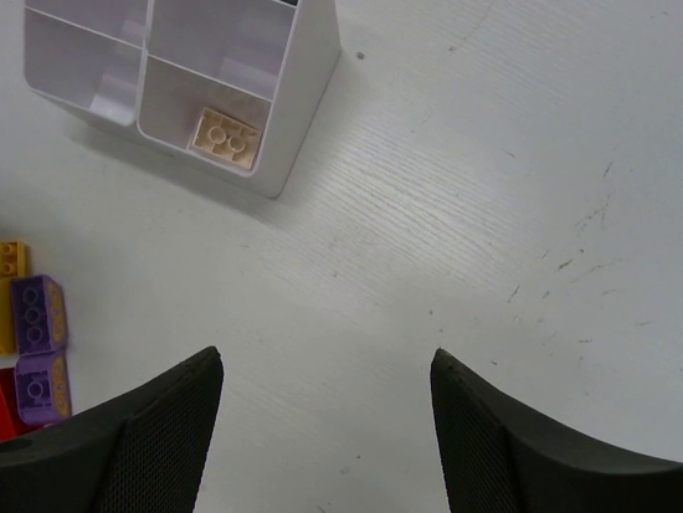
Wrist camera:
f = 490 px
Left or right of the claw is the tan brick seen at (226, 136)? left
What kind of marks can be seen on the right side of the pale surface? Small dark scuffs and scratches.
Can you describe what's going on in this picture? Two dark gripper fingers reach over a pale, scuffed surface with nothing between them. A white compartmented organizer at the top left holds a tan toy brick in one of its sections. More toy bricks in yellow, purple and red sit along the left edge.
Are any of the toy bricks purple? Yes, there are purple ones.
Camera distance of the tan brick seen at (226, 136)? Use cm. ~38.4 centimeters
